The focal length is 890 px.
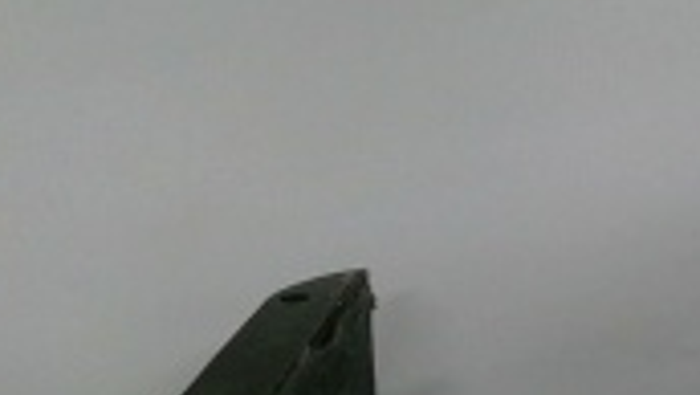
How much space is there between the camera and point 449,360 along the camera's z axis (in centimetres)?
11.7

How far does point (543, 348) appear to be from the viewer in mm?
117

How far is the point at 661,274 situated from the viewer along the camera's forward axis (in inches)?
4.70

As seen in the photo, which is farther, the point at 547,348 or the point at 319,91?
the point at 319,91

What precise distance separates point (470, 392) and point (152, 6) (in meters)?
0.092

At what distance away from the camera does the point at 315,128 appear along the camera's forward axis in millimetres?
145

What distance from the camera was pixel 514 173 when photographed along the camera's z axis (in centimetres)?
13.3

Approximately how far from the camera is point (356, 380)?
90 mm

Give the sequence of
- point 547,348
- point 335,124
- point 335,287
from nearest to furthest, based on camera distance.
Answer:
point 335,287, point 547,348, point 335,124

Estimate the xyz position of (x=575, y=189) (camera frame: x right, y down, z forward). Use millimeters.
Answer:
(34, -1, 129)

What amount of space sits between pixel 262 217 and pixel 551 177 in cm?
4.4

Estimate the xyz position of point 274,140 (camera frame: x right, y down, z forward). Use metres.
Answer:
(-0.011, -0.009, 0.146)

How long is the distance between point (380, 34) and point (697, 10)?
2.12 inches

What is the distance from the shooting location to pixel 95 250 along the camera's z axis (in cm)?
14.0

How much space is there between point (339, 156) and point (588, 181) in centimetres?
3.9

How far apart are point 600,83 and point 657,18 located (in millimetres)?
17

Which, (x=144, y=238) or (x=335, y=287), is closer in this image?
(x=335, y=287)

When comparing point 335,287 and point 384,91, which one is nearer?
point 335,287

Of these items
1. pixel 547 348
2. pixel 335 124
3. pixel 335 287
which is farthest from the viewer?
pixel 335 124

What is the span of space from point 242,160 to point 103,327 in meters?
0.032

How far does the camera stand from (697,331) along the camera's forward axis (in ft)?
0.373

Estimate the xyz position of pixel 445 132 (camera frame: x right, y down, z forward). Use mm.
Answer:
(15, -10, 140)

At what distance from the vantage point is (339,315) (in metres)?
0.089
